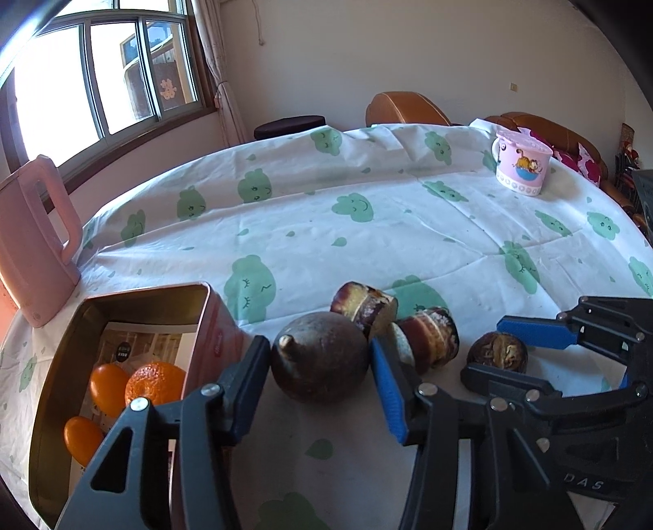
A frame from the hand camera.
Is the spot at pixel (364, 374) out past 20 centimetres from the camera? no
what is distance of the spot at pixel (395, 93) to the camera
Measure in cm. 109.1 centimetres or so.
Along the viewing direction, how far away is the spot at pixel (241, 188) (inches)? Roughly 11.7 inches.
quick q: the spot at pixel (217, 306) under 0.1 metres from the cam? no
